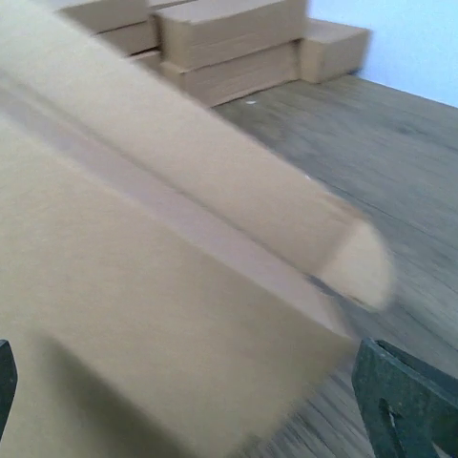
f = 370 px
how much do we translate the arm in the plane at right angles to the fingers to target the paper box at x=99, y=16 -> 3.6 inches to the left and 4.3 inches up
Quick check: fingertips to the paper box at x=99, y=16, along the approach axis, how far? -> Approximately 15.2 inches
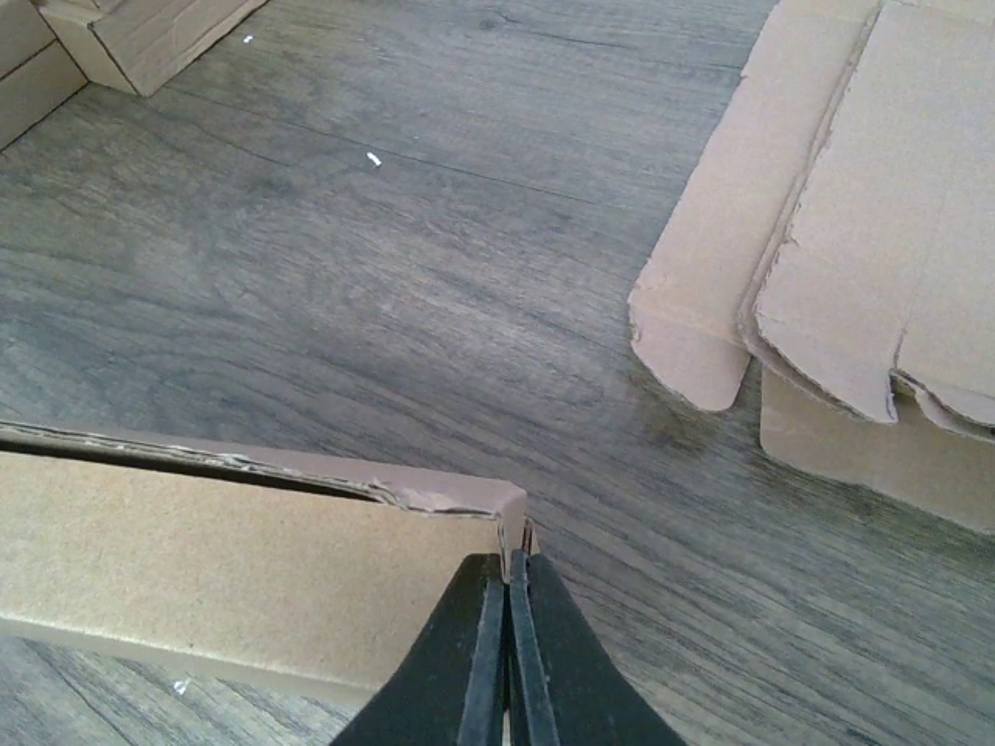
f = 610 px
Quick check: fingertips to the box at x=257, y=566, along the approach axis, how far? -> Approximately 0.3 inches
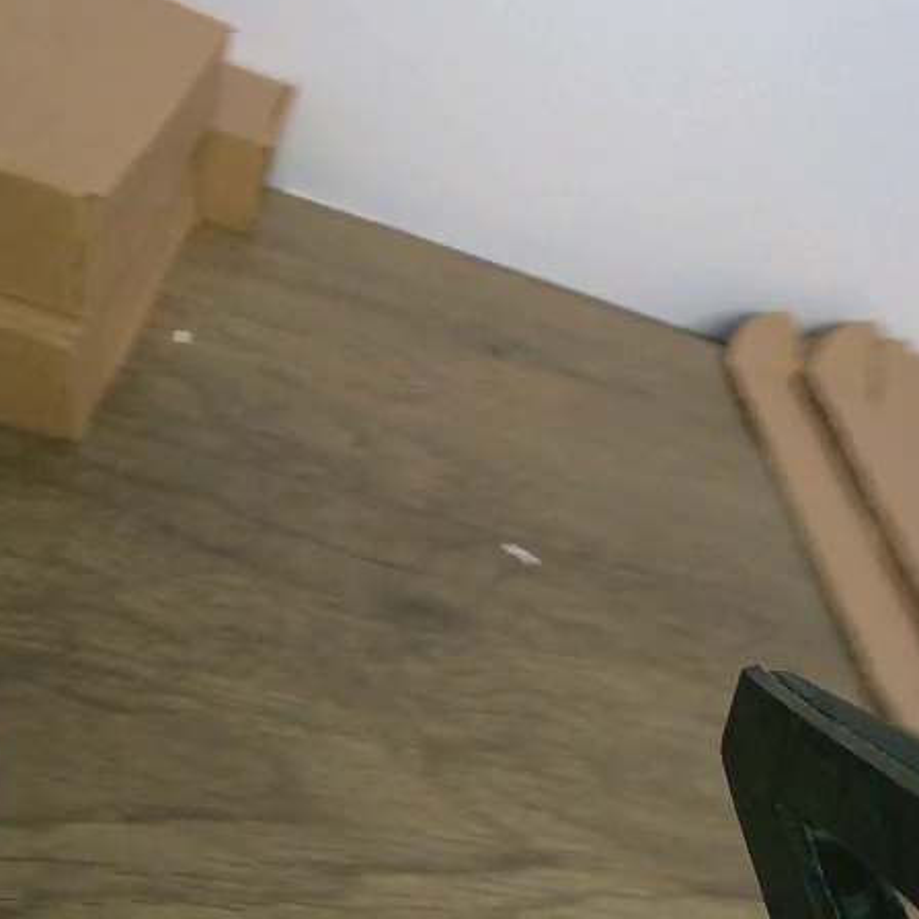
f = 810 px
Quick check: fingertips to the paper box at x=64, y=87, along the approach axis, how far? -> Approximately 9.6 inches
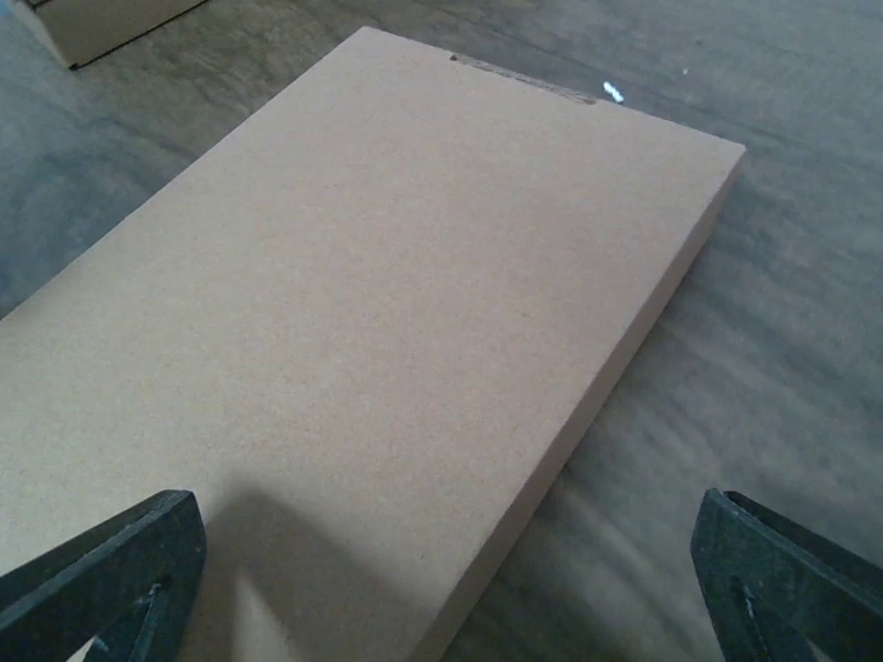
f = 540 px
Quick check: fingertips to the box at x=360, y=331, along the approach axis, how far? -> Approximately 1.3 inches
